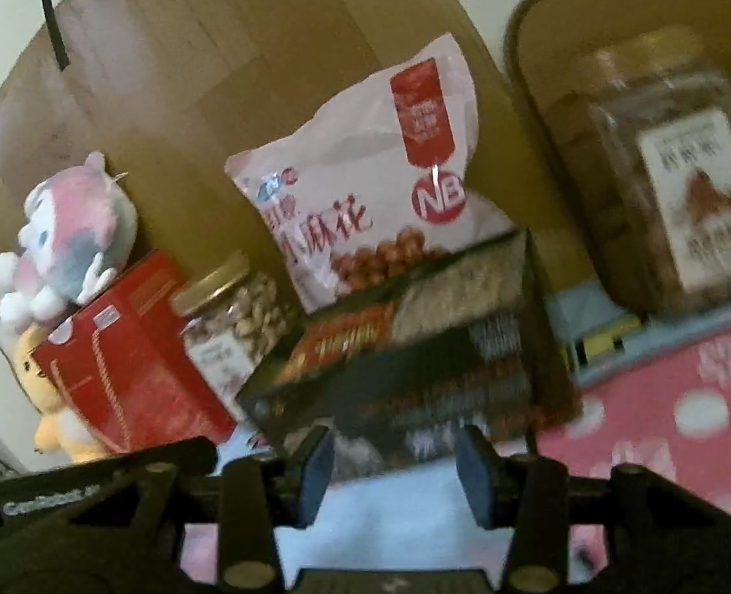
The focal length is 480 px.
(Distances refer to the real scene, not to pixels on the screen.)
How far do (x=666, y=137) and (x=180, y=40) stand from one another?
1.400ft

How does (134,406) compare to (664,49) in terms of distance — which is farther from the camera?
(134,406)

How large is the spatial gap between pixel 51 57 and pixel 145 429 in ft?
1.50

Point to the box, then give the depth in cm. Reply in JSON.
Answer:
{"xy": [418, 360], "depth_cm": 24.3}

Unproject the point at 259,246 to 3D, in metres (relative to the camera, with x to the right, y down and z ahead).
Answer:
(-0.109, -0.052, 0.485)

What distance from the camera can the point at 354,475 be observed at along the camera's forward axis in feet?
0.95

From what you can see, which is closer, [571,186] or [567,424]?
[567,424]

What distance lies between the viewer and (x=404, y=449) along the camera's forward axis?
26.9 cm

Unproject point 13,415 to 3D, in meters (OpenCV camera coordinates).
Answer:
(-0.632, 0.198, 0.668)

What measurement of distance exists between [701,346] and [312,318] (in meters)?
0.28

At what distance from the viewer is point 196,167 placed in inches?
18.28

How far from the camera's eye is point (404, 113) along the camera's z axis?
36.5cm

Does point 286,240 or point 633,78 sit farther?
point 286,240

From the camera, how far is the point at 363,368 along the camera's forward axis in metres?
0.26

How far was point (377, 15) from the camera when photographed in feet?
1.18

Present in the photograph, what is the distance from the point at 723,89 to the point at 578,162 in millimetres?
176

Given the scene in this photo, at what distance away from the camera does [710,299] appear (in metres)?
0.23

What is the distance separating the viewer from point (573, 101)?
0.34 meters
